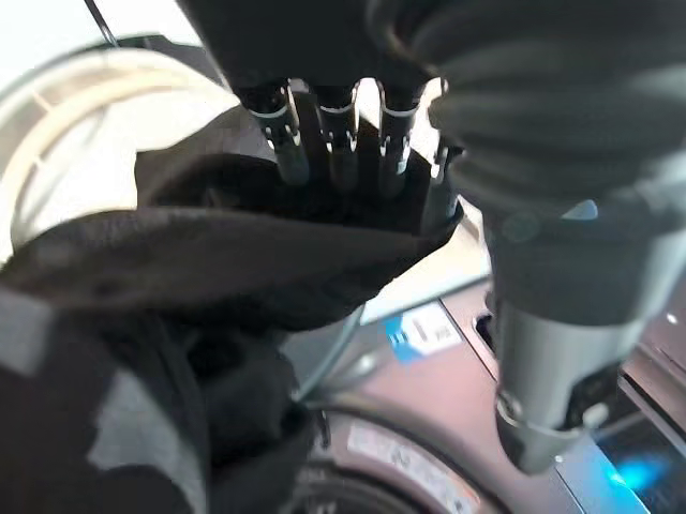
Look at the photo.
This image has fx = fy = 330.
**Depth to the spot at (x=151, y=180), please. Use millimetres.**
192mm

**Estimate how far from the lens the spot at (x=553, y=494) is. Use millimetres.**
285mm

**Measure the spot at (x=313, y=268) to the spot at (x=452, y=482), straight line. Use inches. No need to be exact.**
12in

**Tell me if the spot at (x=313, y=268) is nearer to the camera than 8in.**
Yep

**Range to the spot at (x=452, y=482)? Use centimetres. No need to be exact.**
32cm

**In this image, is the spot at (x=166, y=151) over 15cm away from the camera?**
Yep

